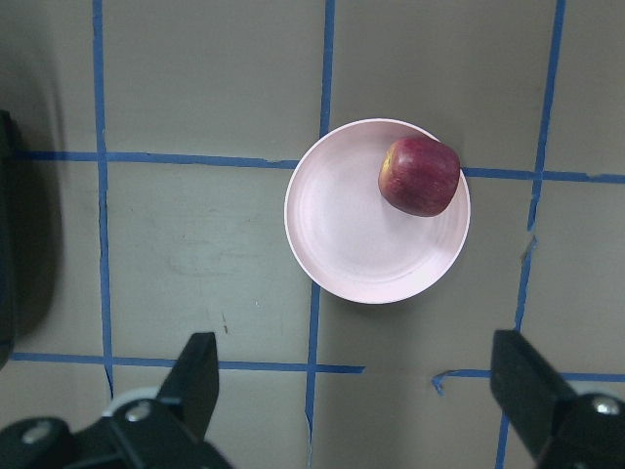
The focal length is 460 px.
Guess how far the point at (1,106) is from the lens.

~481 mm

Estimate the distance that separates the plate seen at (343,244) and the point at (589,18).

~352 mm

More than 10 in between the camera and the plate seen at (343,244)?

Yes

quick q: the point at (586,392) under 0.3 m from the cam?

No

